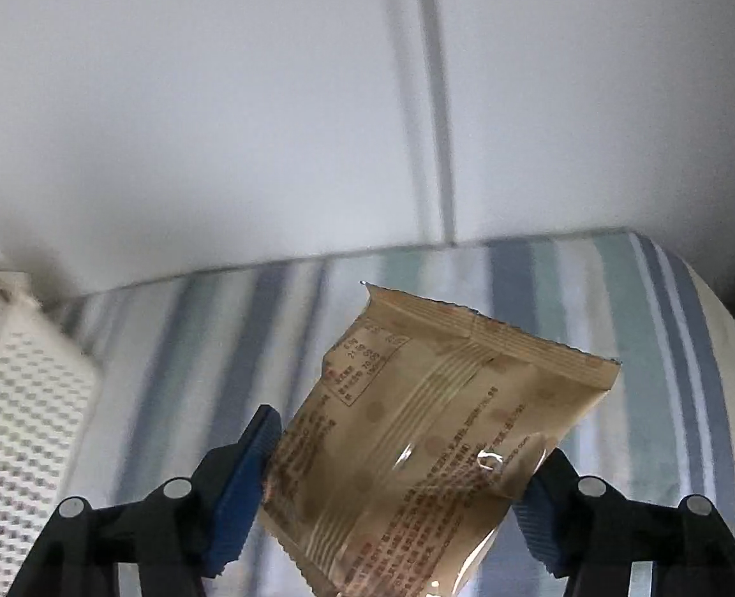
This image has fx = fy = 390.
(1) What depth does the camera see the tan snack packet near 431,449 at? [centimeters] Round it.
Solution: 8 cm
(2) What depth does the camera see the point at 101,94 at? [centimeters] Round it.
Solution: 15 cm
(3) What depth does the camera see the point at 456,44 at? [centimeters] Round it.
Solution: 15 cm
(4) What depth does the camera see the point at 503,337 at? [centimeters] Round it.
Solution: 10 cm
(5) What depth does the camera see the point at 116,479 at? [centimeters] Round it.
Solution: 19 cm
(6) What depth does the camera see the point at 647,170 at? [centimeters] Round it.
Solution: 19 cm
